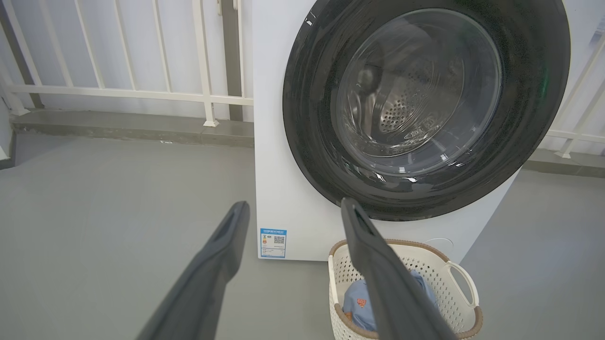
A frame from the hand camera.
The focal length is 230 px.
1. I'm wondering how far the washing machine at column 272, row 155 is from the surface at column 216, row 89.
92.2 cm
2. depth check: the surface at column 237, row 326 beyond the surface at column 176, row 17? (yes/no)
no
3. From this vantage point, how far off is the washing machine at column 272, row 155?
46.8 cm
